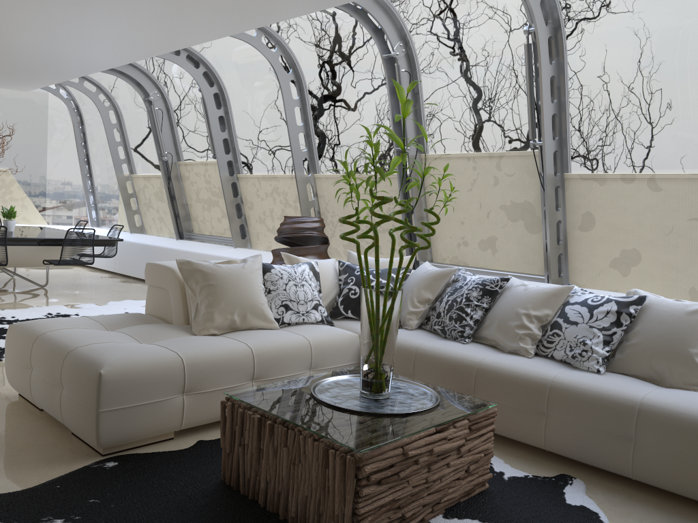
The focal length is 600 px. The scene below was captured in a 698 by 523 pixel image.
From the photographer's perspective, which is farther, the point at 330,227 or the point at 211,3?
the point at 330,227

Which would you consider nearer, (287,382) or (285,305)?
(287,382)

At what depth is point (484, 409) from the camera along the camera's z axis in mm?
2862

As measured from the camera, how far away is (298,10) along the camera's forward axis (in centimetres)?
489

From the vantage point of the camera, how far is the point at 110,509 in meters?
2.48

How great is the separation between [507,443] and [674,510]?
94 centimetres

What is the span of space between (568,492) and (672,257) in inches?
98.6

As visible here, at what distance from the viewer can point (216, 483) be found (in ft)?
9.11

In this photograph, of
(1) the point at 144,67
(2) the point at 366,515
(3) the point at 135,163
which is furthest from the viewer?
(3) the point at 135,163

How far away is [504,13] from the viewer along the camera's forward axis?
4936 mm

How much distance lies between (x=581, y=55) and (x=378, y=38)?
5.94ft

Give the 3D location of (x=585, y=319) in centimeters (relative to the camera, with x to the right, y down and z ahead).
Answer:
(137, 34, 351)

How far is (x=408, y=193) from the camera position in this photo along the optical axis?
6084 mm

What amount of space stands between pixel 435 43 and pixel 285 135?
249cm

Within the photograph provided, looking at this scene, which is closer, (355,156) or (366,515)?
(366,515)

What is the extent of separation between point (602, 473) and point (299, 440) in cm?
176

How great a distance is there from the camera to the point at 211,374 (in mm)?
3333

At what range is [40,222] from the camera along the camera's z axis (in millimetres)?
11463

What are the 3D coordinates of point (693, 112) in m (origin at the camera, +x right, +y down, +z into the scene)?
(2.45, -1.06, 4.30)

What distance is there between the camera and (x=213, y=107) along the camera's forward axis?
7.89 meters

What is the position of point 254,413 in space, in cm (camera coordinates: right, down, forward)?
(-41, 67, 265)

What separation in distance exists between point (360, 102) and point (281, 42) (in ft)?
3.73

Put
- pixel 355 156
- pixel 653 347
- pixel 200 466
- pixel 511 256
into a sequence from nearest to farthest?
pixel 200 466, pixel 653 347, pixel 511 256, pixel 355 156
